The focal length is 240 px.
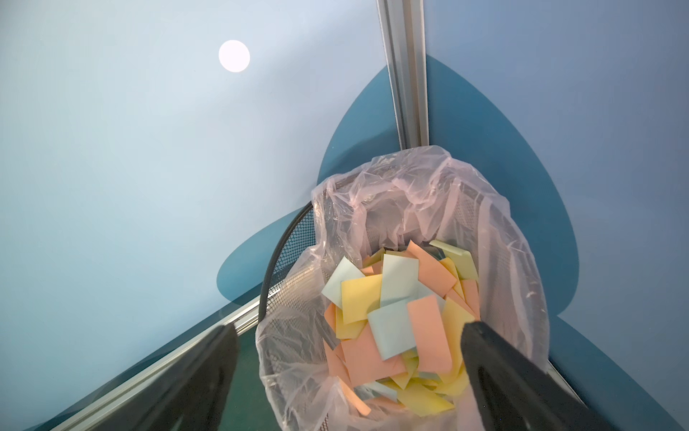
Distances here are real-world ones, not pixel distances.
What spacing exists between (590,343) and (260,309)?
14.45 inches

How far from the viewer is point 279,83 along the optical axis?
27.2 centimetres

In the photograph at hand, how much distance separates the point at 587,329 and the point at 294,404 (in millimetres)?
321

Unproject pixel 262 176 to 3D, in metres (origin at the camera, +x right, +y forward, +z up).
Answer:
(-0.112, 0.335, 0.041)

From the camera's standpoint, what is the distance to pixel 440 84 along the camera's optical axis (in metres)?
0.292

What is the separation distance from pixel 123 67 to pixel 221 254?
0.258 meters

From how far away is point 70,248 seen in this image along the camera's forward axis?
0.279 m

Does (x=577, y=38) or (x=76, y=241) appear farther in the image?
(x=76, y=241)

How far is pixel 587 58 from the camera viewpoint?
0.157 metres

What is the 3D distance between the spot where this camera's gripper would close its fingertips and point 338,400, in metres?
0.125

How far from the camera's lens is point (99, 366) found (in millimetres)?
423

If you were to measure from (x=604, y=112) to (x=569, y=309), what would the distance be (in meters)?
0.222

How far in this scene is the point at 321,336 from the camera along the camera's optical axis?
29.4cm

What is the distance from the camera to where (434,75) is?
29.4 cm

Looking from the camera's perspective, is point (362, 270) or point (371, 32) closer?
point (371, 32)

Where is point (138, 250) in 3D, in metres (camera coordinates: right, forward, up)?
(-0.273, 0.320, -0.054)

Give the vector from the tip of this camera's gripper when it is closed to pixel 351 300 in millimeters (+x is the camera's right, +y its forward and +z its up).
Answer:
(10, 226, -64)

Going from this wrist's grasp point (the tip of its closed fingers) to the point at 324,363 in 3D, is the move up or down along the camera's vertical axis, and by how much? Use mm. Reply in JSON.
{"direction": "down", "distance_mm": 102}

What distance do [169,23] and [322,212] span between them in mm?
208

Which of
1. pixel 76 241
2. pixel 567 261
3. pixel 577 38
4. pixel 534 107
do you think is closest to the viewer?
pixel 577 38

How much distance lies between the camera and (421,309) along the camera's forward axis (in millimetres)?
292

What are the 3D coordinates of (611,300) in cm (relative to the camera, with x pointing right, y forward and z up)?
(25.3, 22.7, -8.2)

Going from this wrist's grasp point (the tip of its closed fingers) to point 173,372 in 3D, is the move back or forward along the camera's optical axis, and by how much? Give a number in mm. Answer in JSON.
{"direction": "back", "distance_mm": 33}

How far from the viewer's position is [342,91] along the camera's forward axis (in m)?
0.310

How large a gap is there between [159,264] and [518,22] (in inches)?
18.96

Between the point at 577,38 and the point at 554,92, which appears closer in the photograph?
the point at 577,38

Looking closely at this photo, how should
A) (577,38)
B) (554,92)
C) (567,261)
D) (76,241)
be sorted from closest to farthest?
(577,38) → (554,92) → (567,261) → (76,241)
